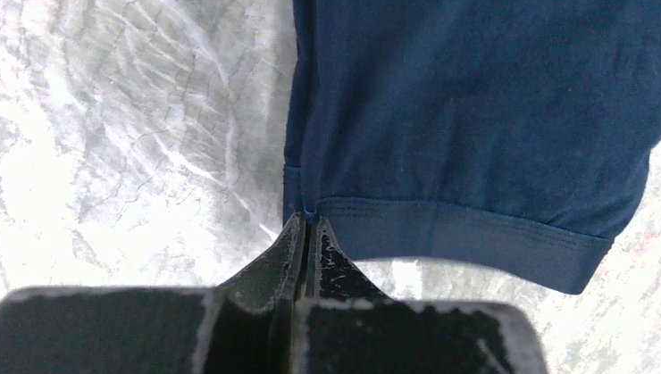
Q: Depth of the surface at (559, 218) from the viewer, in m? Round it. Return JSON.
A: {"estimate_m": 0.19}
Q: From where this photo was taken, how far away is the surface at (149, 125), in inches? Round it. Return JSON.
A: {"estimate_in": 6}
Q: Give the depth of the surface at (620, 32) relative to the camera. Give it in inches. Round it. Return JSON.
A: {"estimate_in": 6}
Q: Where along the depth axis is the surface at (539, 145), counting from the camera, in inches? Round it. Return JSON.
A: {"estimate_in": 7}
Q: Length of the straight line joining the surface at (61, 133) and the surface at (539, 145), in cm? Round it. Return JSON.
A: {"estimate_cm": 20}
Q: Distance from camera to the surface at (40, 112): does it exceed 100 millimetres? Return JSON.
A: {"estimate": true}
